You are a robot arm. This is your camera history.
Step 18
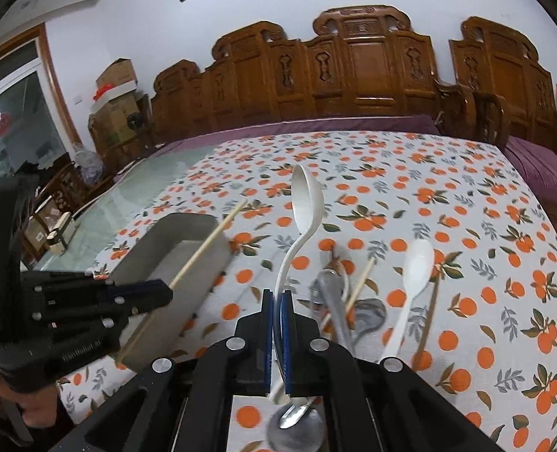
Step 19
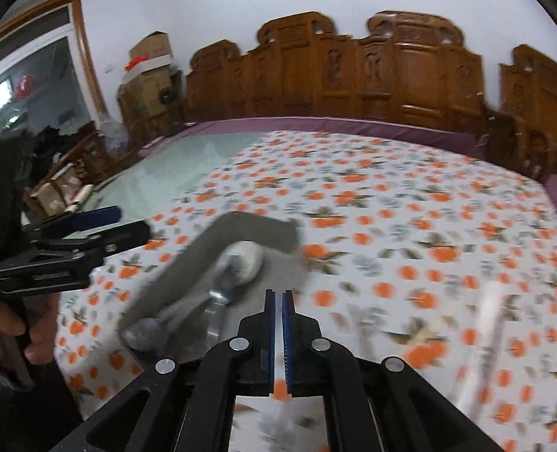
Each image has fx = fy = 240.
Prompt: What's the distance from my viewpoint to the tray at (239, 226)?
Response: 0.304 m

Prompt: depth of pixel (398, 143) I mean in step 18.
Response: 0.467 m

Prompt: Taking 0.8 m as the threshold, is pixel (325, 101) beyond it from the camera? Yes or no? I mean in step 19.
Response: Yes

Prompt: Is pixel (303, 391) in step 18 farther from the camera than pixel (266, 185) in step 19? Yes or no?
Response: No

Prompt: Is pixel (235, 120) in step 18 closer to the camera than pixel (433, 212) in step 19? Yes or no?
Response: No

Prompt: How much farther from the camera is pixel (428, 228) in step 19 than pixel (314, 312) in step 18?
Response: 0.074 m

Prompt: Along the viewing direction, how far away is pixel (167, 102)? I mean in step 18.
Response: 1.591 m

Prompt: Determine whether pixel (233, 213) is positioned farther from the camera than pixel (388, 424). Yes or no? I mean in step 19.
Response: Yes

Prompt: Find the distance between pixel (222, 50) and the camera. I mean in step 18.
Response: 1.202 m

